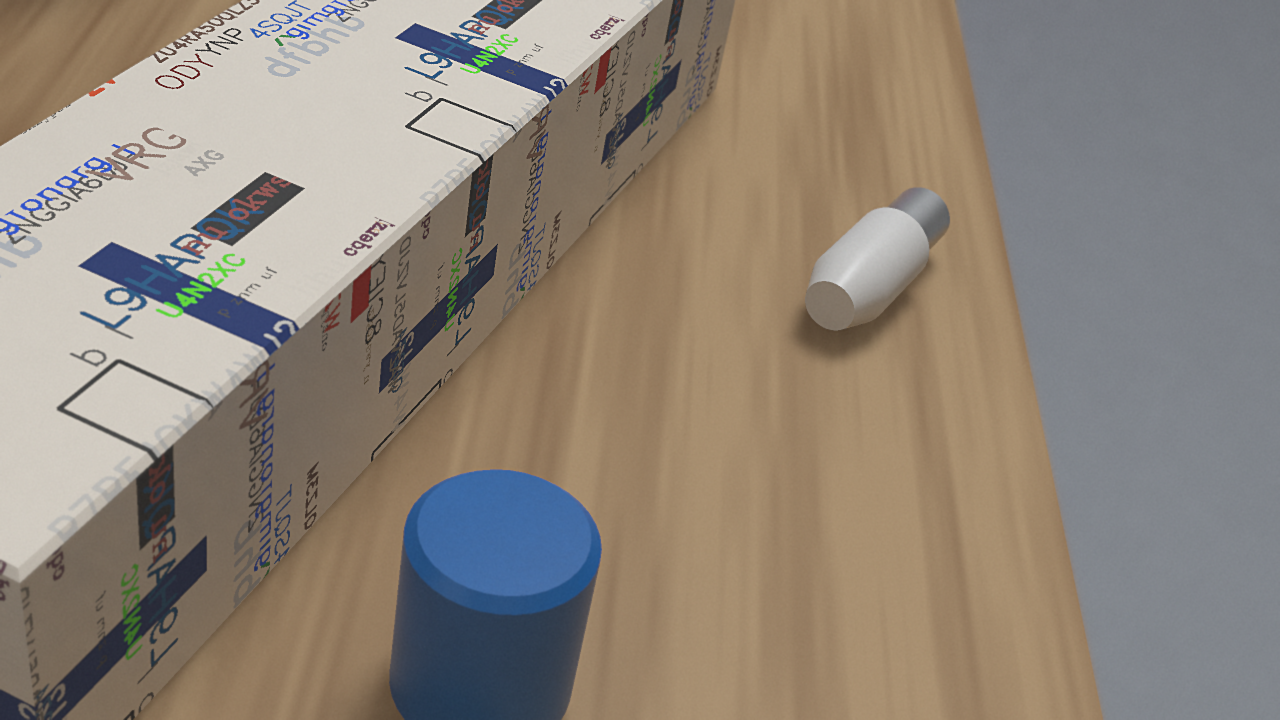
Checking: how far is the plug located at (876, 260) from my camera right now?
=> 0.255 meters.
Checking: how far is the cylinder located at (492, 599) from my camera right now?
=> 0.168 meters.
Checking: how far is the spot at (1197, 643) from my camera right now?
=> 1.565 meters.
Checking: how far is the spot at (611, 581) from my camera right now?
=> 0.209 meters.
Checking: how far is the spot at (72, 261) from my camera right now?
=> 0.182 meters.
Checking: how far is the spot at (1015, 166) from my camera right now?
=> 2.233 meters.
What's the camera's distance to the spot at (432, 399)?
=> 0.231 meters.
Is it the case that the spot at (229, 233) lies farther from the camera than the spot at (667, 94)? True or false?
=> False.
